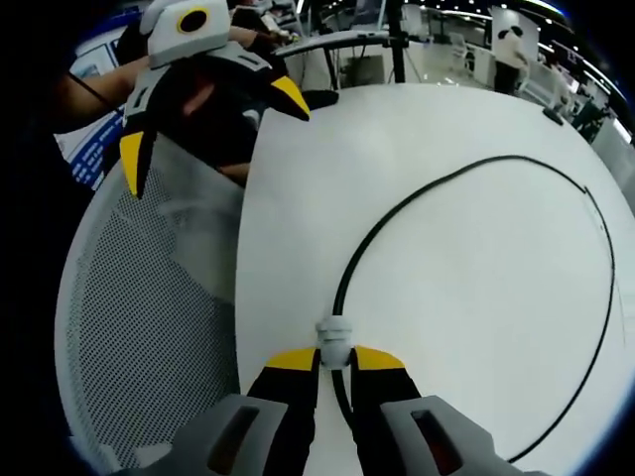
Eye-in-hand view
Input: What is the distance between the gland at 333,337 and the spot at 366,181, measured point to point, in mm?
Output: 183
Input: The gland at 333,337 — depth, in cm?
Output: 11.4
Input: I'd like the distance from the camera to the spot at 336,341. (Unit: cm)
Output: 11.2
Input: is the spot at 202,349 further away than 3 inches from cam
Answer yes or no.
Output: yes
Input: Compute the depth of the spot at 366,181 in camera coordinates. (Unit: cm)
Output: 23.6
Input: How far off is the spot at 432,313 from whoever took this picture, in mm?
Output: 153
